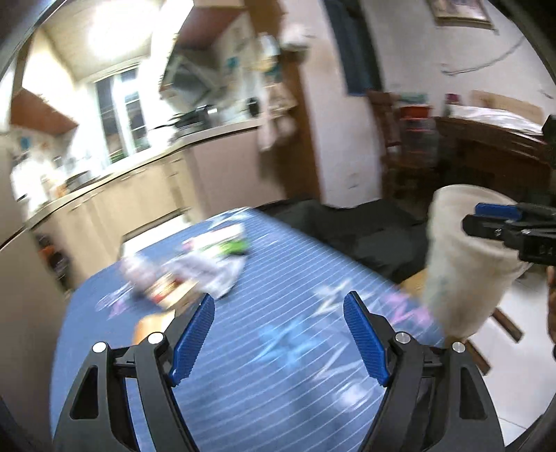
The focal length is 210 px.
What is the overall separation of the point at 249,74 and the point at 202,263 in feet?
4.38

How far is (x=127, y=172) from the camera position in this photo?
186.9 cm

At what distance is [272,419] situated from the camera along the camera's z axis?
0.447ft

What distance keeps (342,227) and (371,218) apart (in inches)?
9.10

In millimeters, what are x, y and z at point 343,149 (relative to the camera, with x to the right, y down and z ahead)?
(393, -510, 1151)

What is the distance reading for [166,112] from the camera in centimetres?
221.4

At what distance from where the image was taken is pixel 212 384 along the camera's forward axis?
17.4cm

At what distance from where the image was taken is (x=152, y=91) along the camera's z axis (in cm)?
197.9

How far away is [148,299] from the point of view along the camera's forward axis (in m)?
0.31

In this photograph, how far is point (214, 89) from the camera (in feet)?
4.51

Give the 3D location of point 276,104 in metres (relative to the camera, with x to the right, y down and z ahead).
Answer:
(-0.004, -0.645, 0.904)

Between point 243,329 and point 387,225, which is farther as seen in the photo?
point 387,225

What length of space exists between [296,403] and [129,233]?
262.3cm

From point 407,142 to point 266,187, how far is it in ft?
4.07

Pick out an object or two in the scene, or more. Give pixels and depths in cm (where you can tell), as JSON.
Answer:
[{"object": "blue striped tablecloth", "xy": [278, 382], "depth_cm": 17.0}, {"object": "dark wooden table", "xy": [487, 146]}]

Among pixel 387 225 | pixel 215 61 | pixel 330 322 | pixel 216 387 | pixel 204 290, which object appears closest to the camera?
pixel 216 387

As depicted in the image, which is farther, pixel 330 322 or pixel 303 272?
pixel 303 272

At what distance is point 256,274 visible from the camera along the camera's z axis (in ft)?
1.06
